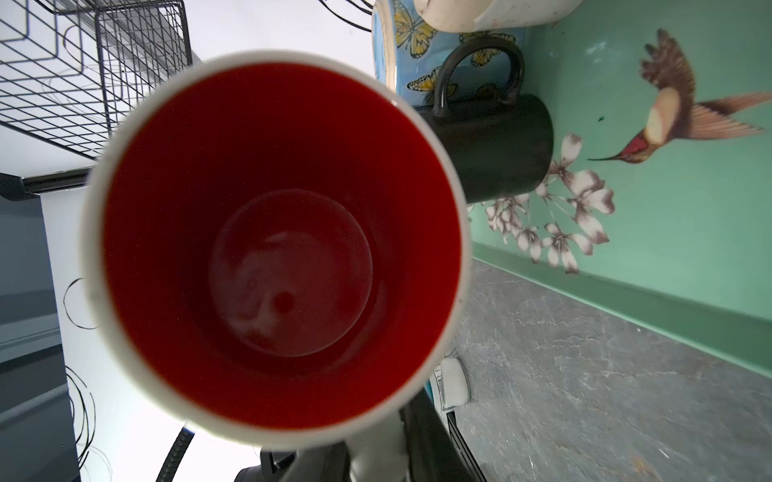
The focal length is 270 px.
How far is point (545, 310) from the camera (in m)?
0.260
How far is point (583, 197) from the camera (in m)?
0.191
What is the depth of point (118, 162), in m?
0.052
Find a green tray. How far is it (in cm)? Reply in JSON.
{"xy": [679, 272], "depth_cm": 14.0}
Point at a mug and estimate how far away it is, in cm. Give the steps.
Pixel: (494, 131)
Edges: (452, 51), (529, 191)
Apparent size = sqrt((529 - 452)**2 + (191 - 51)**2) = 160 px
Physical size ~ 12.2 cm
Distance from the camera = focal length * physical size / apparent size = 270 * 12.2 / 160 = 20.6 cm
